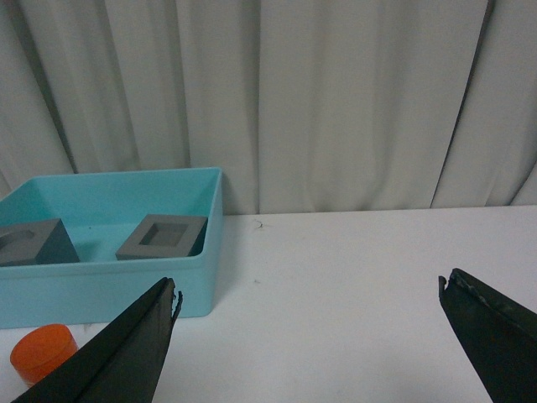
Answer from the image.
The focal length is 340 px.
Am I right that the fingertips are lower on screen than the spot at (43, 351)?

No.

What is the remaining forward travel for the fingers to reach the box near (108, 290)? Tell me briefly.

20.3 cm in the pointing direction.

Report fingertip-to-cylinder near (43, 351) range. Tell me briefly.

30.0 cm away.

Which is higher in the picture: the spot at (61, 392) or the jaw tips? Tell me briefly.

The jaw tips are higher in the picture.

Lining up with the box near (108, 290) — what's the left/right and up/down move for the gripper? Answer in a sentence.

The move is 19.2 cm to the left and 20.4 cm down.

